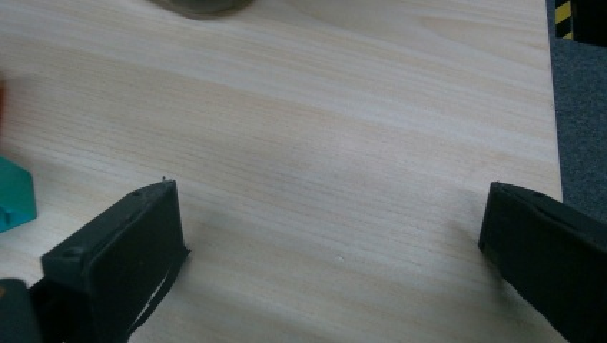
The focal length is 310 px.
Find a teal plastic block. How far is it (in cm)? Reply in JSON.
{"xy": [17, 200], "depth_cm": 10.0}
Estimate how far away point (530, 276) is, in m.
0.071
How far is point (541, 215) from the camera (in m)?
0.067
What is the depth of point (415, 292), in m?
0.092
